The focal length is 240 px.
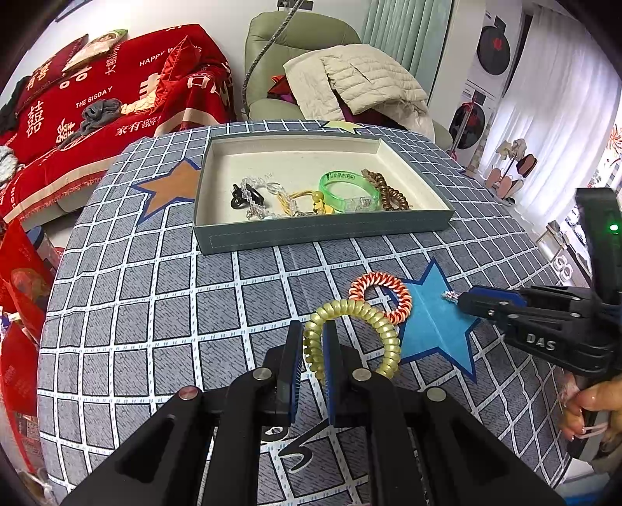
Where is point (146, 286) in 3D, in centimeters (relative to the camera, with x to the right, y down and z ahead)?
(-14.8, 1.8, 17.6)

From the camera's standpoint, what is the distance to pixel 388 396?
0.063 meters

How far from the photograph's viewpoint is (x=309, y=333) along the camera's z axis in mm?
126

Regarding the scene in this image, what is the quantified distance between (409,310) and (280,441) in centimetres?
14.3

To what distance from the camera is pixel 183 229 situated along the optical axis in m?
0.223

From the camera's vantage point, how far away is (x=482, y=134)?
5.454ft

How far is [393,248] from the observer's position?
0.803ft

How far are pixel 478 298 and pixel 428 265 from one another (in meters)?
0.079

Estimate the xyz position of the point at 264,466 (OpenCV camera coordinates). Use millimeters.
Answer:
(-31, 125, 109)

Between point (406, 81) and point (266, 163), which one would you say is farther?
point (406, 81)

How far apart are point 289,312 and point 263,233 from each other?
0.238 feet

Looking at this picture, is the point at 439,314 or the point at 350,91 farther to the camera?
the point at 350,91

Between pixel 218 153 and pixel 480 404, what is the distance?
445mm

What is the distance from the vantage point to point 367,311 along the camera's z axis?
135mm

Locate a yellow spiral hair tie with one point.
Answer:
(389, 331)

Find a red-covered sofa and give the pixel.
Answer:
(97, 109)

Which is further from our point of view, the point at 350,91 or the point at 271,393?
the point at 350,91

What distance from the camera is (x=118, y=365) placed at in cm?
12.8

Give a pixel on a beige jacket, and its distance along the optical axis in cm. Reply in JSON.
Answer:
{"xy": [358, 86], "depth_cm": 58.7}

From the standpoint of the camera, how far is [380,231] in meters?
0.247
